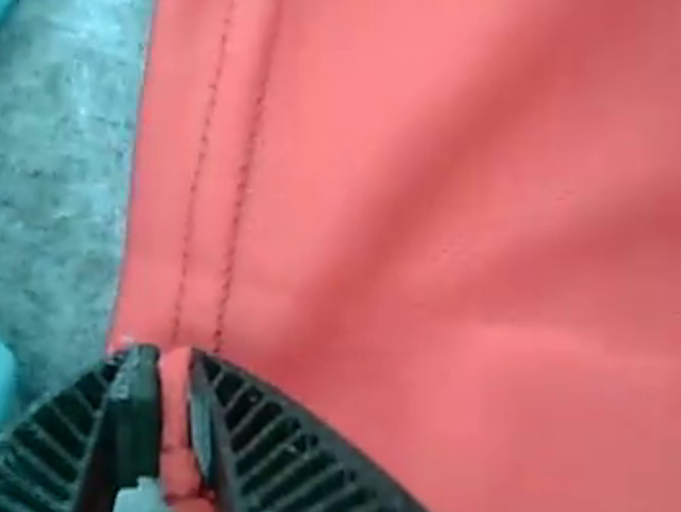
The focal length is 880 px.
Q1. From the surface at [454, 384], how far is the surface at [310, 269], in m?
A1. 0.027 m

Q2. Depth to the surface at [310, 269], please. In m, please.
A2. 0.129 m

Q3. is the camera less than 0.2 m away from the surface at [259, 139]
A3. yep

